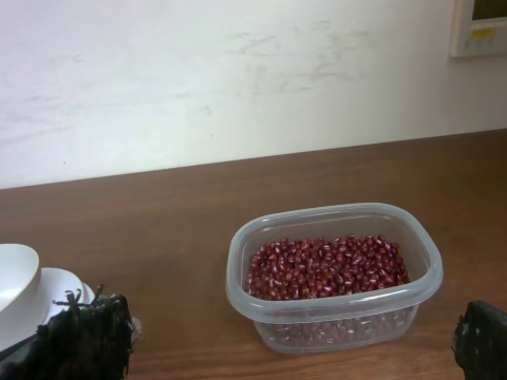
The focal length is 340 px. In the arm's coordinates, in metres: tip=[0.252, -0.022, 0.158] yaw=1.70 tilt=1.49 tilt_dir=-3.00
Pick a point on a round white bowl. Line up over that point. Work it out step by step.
Round white bowl: pixel (0, 283)
Where the gripper would land: below the picture
Offset right in the picture ≈ -0.275 m
Offset up in the picture ≈ 0.151 m
Picture right, in the arm's axes = (cos(yaw), sin(yaw)) = (cos(1.70), sin(1.70)) = (-0.129, 0.992)
Picture up, in the arm's axes = (-sin(yaw), cos(yaw)) = (-0.992, -0.129)
Move = offset right * picture right + offset up * picture up = -0.275 * (-0.129, 0.992) + 0.151 * (-0.992, -0.129) = (-0.114, -0.292) m
Goal = tip + move = (0.252, -0.022) + (-0.114, -0.292) = (0.138, -0.314) m
Distance to move = sqrt((-0.114)^2 + (-0.292)^2) = 0.313 m
Already lined up (within 0.02 m)? 0.313 >= 0.02, so no
